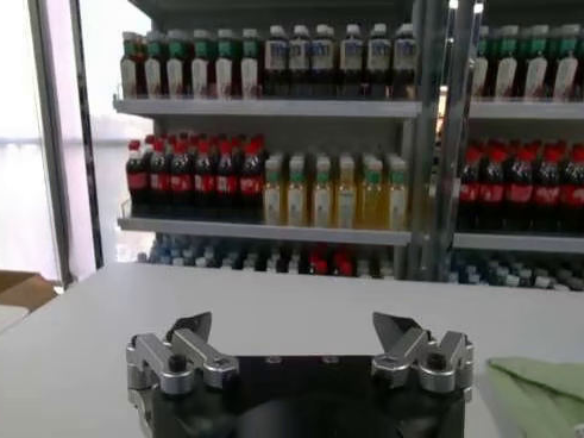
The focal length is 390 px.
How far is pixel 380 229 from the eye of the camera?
1160mm

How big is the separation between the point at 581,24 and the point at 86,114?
60.18 inches

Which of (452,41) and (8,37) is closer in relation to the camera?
(452,41)

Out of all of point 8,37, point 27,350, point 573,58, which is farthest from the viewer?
point 8,37

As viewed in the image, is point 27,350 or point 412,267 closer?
point 27,350

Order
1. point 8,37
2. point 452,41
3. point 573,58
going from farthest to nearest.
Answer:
point 8,37
point 573,58
point 452,41

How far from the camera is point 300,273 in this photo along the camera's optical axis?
1.23 metres

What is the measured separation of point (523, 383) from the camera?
0.37 m

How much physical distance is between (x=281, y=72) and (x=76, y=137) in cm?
122.9

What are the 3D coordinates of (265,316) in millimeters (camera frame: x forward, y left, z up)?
(505, 35, -125)

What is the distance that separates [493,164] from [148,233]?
1247 mm

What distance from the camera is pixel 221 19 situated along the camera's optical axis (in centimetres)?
135.3

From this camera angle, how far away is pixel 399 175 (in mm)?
1124

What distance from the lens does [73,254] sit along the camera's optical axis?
197.2 centimetres

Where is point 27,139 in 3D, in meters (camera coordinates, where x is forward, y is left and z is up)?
(1.851, 1.299, 0.389)

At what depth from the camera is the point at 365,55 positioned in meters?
1.11

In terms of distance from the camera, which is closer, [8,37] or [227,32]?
[227,32]

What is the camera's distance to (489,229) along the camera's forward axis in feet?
3.75

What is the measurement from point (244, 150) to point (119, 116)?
0.87 m

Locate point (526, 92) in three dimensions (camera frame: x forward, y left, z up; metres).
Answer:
(1.083, -0.625, 0.338)

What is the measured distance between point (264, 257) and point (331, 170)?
37.8 cm

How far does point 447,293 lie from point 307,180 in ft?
2.17

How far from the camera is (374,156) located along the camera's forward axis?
123.3cm
